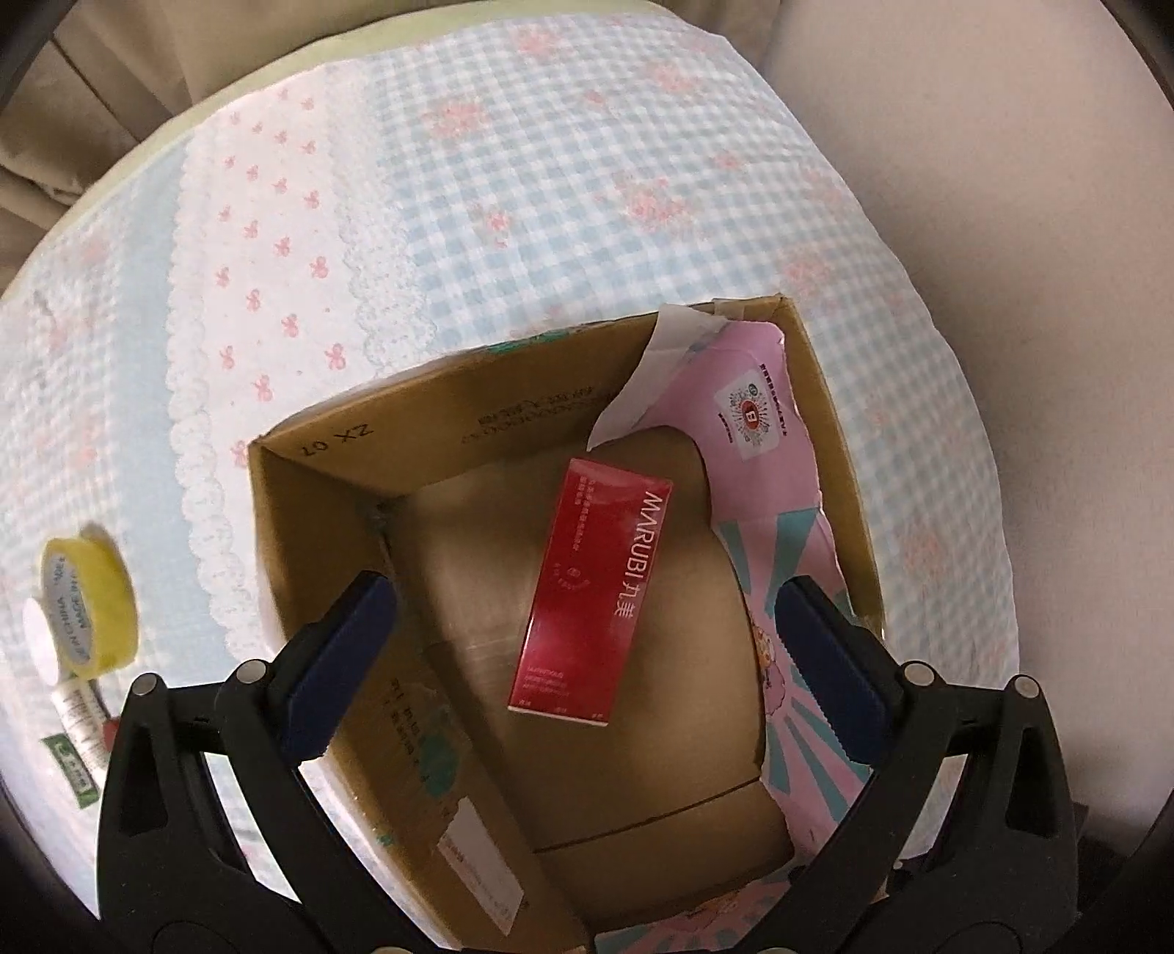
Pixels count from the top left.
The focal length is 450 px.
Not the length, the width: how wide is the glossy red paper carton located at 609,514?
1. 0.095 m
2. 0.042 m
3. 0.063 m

2.

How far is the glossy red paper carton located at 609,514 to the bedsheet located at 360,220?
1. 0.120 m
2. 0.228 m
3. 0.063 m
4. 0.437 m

2.

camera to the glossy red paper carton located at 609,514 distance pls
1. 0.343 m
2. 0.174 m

2.

